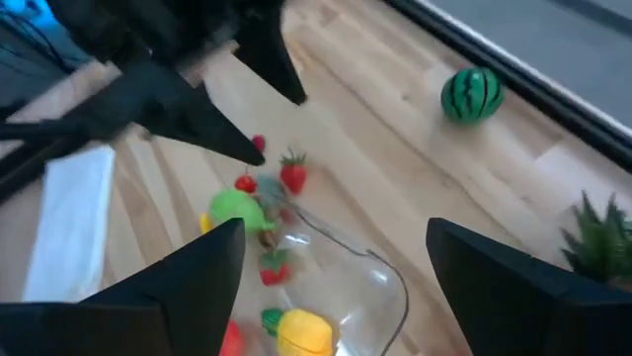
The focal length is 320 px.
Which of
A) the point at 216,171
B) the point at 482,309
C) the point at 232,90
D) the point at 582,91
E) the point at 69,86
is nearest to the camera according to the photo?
the point at 482,309

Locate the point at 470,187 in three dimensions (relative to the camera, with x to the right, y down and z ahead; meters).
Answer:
(0.172, 0.011, 0.352)

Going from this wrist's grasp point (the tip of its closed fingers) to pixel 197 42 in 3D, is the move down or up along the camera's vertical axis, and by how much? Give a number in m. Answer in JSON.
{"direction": "up", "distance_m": 0.105}

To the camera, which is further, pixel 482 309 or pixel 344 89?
pixel 344 89

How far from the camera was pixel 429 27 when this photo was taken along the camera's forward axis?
448mm

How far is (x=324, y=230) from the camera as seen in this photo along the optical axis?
0.373 meters

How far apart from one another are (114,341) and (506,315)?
76mm

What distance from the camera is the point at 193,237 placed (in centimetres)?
41.1

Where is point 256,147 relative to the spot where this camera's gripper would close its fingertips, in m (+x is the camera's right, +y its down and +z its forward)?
(-0.051, -0.039, 0.113)

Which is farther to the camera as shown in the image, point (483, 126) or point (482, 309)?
point (483, 126)

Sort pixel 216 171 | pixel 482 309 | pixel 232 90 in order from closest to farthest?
pixel 482 309 → pixel 216 171 → pixel 232 90

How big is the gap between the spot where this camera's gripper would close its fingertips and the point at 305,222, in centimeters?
27.6

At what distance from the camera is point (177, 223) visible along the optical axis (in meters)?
0.425

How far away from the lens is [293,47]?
503mm

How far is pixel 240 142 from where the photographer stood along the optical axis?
0.705ft

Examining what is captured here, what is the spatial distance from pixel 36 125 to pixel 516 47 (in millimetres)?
1661

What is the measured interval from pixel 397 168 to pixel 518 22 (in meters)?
1.514

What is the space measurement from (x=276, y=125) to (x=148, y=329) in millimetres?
410

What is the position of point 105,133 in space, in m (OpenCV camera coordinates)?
(-0.114, -0.024, 0.173)

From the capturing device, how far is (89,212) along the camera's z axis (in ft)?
1.523

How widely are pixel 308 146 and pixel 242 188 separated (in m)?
0.101

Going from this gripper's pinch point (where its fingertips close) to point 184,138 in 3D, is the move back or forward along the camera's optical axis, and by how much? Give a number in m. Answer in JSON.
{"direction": "forward", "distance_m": 0.104}

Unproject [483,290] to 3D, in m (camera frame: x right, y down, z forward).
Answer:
(0.042, 0.028, 0.079)

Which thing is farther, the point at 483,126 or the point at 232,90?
the point at 232,90

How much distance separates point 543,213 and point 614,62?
141.5cm

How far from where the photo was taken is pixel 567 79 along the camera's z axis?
1.271 metres

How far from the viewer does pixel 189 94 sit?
0.179 m
